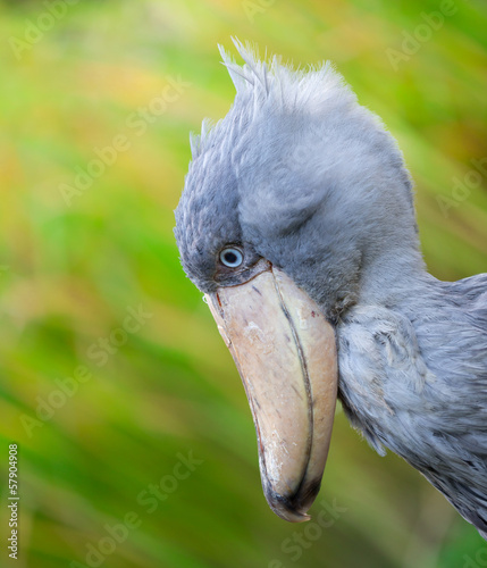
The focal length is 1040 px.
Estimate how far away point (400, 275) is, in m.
0.84
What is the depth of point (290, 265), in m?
0.83
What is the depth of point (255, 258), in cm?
84.2
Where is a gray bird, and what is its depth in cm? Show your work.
Position in the image: (332, 286)
Opposite edges: (223, 51), (485, 535)
Size in the image = √((485 − 223)² + (535 − 51)²) = 550 px
Real size ≈ 44.0 cm
Distance = focal length × real size / size in the image = 1040 × 44.0 / 550 = 83.2 cm
